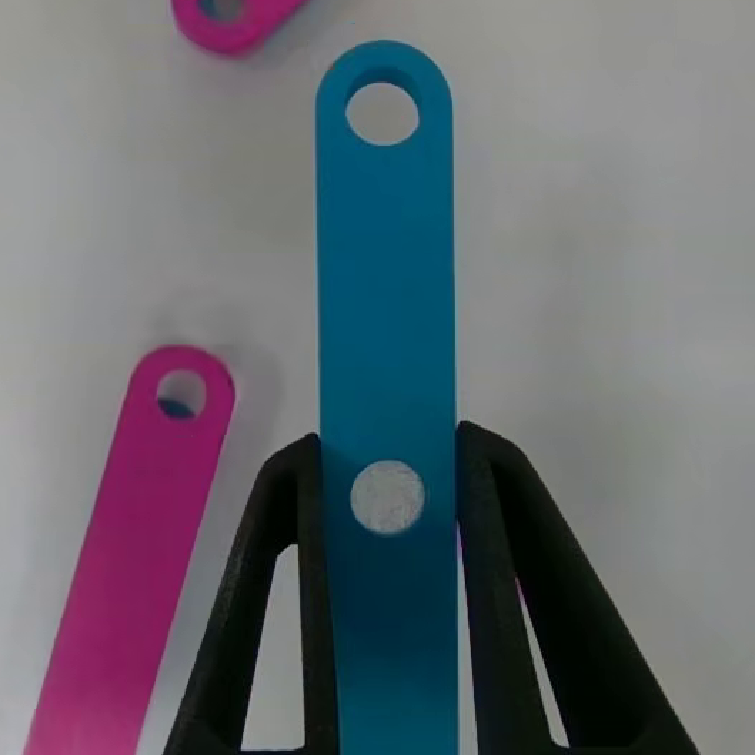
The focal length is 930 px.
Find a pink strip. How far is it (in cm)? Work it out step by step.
Location: (167, 447)
Edges: (50, 661), (151, 690)
Apparent span = √((151 − 50)² + (690 − 661)²) = 105 px
Real span ≈ 1.9 cm
Depth = focal length × real span / apparent span = 930 × 1.9 / 105 = 16.8 cm
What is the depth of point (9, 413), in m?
0.179
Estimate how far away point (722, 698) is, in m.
0.204
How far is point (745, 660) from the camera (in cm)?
20.5
